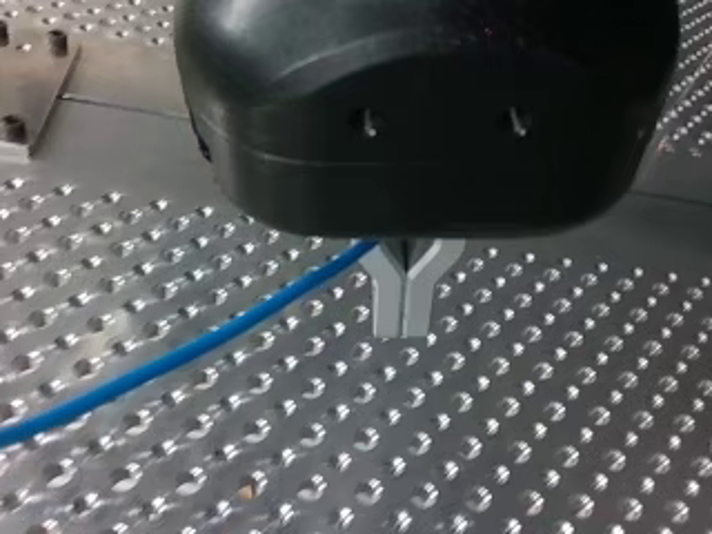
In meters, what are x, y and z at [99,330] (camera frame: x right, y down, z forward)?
(-0.095, 0.024, 0.250)

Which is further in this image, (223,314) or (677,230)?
(677,230)

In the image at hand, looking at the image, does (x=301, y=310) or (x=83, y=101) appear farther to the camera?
(x=83, y=101)

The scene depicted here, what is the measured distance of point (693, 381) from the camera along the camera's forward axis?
30.4cm

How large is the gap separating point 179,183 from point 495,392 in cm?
17.1

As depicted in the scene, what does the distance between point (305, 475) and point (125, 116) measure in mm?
210

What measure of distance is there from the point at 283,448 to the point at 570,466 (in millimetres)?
110

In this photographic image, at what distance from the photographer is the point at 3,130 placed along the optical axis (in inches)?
12.02

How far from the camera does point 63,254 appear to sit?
0.271 m

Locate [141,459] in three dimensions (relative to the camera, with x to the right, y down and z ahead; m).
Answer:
(-0.070, 0.063, 0.219)

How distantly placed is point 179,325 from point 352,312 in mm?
72

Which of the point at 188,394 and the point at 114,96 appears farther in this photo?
the point at 114,96

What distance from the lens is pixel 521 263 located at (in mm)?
334

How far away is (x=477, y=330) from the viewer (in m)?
0.295

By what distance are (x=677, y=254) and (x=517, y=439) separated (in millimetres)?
173

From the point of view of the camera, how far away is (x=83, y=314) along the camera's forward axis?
254 mm

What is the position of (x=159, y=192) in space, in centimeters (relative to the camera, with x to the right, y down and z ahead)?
(-9.0, -3.4, 31.0)

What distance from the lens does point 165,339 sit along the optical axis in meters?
0.254

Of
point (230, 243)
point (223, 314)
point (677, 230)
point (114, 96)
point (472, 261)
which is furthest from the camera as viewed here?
point (677, 230)

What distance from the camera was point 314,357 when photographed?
0.868ft

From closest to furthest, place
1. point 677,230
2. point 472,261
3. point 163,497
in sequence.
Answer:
point 163,497 → point 472,261 → point 677,230

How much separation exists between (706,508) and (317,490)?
0.496 ft

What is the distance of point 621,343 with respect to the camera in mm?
310
